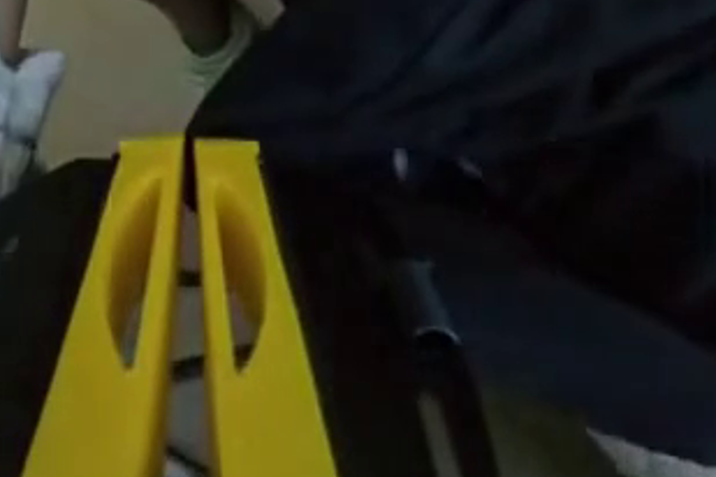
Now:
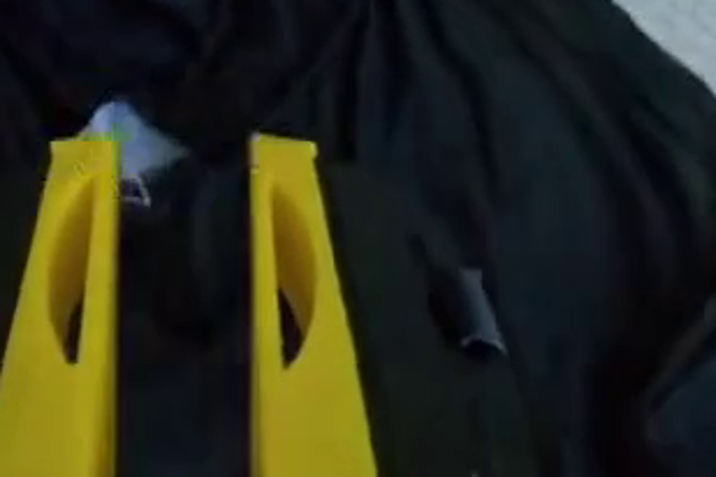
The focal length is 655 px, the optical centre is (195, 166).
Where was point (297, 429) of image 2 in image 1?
moved
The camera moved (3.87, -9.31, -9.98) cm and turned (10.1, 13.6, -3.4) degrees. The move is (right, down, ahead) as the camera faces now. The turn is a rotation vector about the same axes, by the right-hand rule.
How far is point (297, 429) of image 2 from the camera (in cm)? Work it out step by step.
In image 1: it moved, so can't triangulate
Estimated depth ≈ 6.9 cm
